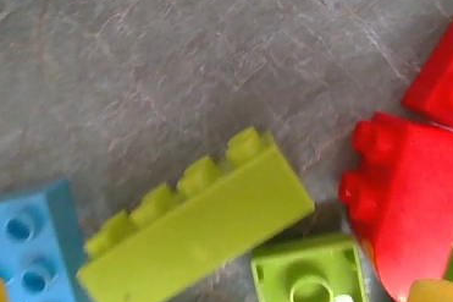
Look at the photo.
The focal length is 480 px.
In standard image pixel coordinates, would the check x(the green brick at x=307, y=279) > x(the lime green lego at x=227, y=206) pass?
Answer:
yes
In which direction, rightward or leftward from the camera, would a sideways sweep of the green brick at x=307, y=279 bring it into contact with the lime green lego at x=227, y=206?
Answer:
leftward
